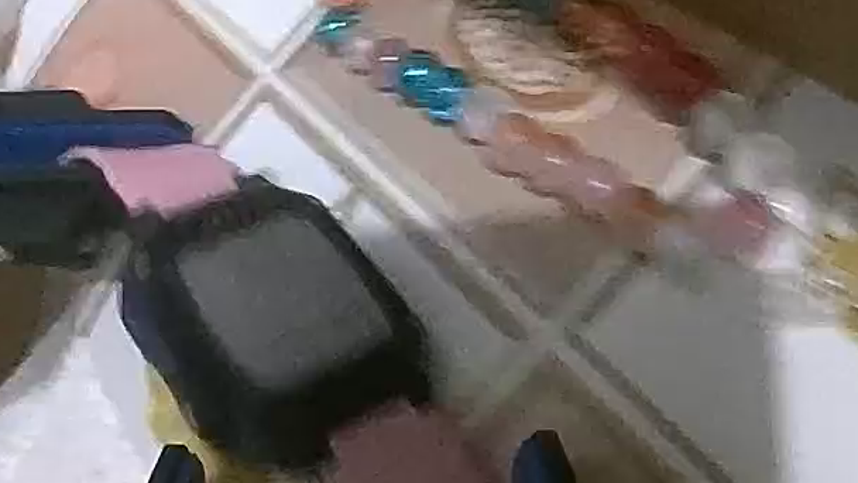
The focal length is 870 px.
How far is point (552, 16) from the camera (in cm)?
17.3
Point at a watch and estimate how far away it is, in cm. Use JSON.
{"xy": [287, 348], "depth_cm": 14.3}
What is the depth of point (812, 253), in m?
0.127
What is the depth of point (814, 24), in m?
0.115
